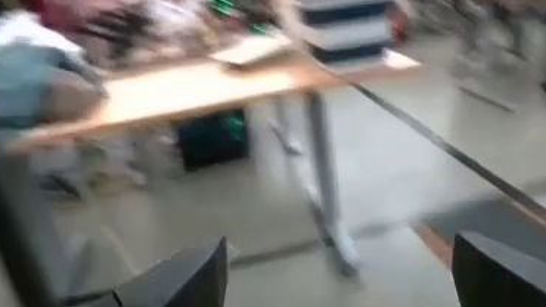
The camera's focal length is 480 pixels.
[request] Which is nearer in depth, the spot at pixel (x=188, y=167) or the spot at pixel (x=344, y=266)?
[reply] The spot at pixel (x=344, y=266)
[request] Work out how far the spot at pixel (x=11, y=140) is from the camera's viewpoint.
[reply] Approx. 1.53 m
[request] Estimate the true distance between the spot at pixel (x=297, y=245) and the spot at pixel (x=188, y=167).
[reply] Approx. 1.23 m
